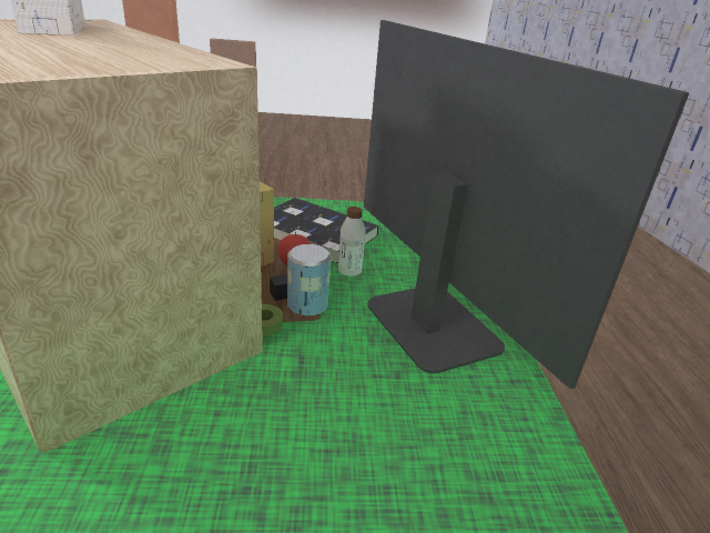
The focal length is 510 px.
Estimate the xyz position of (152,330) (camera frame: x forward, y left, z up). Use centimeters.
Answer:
(66.2, 26.2, -8.2)

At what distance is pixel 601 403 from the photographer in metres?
1.947

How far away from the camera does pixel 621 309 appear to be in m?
2.538

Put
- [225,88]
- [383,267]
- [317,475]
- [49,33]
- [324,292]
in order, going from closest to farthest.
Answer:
[225,88], [317,475], [49,33], [324,292], [383,267]

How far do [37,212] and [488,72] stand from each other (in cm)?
56.1

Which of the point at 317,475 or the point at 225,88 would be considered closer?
the point at 225,88

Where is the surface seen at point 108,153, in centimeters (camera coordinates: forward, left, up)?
(53.3, 25.7, 11.7)

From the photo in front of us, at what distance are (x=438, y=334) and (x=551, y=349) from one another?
9.78 inches

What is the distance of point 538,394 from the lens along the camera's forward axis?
2.577 ft

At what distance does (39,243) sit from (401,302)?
0.603 meters

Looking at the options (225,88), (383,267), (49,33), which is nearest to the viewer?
(225,88)

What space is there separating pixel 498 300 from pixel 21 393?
0.614 m

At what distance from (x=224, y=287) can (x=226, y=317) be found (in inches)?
2.03

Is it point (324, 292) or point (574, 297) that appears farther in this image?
point (324, 292)

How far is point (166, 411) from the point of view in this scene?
2.301ft

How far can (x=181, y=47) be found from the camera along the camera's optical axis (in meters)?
0.699

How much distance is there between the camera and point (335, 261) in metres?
1.092

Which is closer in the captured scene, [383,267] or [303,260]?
[303,260]

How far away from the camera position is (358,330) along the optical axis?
0.892m

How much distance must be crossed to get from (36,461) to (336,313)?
1.616 ft

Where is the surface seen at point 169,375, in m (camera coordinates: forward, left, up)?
(0.713, 0.258, -0.152)

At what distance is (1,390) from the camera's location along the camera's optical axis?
0.712 metres

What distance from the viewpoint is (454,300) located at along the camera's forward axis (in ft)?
3.212
